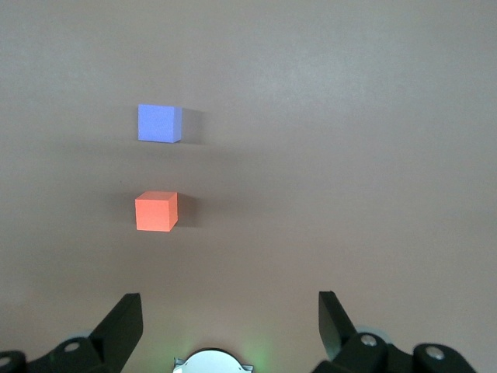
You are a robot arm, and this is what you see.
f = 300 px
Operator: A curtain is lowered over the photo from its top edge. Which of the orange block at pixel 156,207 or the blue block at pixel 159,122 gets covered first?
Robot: the blue block
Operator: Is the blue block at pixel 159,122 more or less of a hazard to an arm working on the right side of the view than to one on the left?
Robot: less
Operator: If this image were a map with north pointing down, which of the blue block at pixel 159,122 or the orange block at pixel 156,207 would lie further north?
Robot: the orange block
